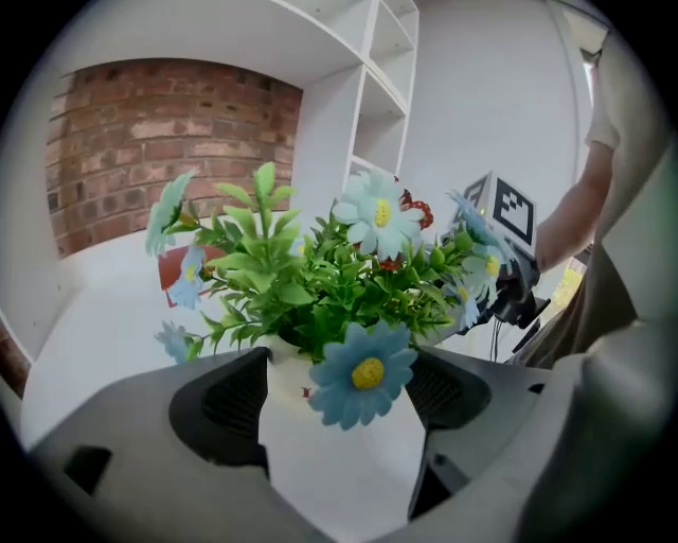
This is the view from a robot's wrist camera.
How far does the spot at (x=353, y=125) lie from the point of view of this shot in meters? Answer: 0.294 meters
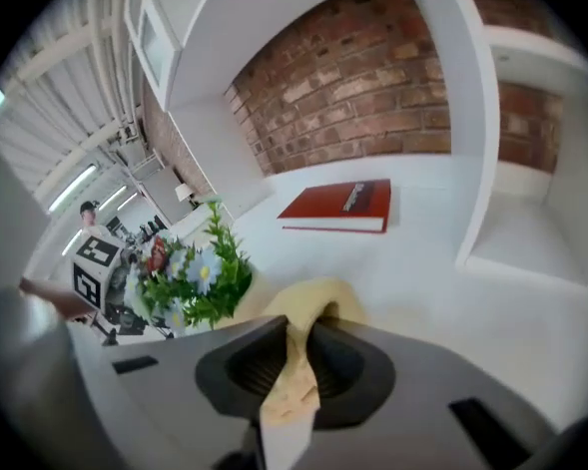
How far does the spot at (x=294, y=188) lie from the point of view of this shot in meters? Answer: 0.601 meters
